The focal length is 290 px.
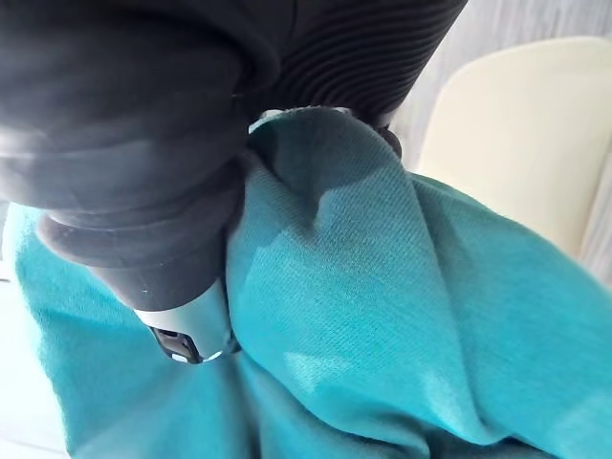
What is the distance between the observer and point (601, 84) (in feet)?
0.97

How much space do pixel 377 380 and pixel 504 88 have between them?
410mm

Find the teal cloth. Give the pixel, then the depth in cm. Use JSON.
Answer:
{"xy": [382, 286], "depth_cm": 6.0}

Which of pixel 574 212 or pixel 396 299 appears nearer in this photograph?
pixel 396 299

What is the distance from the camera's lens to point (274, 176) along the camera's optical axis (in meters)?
0.07

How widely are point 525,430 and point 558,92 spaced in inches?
15.76

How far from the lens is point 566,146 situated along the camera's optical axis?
32.4 cm

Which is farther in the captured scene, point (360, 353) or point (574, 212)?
point (574, 212)

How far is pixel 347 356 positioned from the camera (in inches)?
2.50

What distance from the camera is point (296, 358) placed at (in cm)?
7.0

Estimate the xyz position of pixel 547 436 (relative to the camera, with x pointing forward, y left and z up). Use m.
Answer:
(0.063, -0.055, -0.043)

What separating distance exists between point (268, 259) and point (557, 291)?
0.197 ft

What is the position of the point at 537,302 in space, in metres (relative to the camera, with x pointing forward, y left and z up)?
(0.059, -0.049, -0.013)

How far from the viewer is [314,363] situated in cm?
6.8

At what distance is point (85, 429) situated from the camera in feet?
0.32

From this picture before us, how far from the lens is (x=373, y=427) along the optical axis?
0.07m

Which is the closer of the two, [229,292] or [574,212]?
[229,292]

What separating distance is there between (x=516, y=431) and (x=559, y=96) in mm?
400
